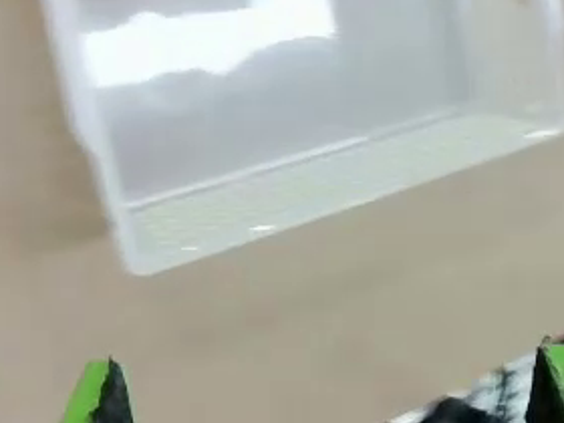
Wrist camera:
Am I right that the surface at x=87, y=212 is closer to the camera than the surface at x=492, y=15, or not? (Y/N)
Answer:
Y
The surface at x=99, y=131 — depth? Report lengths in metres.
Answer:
0.313
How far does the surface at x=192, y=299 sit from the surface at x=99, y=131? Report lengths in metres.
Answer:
0.144
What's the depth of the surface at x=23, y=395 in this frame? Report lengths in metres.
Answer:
0.393
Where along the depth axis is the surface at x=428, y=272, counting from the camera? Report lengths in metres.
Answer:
0.494
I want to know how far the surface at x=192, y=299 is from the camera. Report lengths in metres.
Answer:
0.425
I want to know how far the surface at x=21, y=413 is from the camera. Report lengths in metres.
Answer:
0.395
